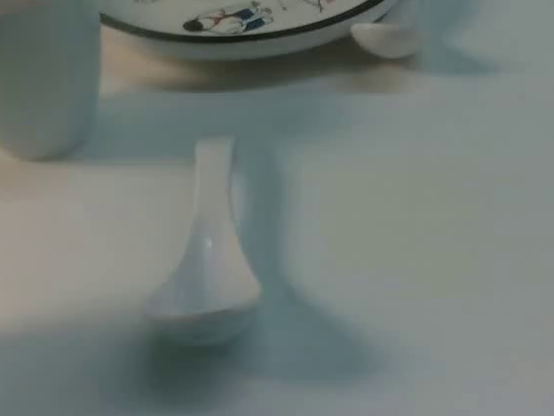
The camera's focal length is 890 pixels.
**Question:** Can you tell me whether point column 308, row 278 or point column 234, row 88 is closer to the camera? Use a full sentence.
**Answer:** Comparing point column 308, row 278 with point column 234, row 88, the nearer to the camera is point column 308, row 278.

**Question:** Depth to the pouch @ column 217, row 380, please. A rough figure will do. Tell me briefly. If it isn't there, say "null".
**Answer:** null

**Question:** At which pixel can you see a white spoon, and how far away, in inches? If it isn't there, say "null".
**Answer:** column 208, row 253, 14in

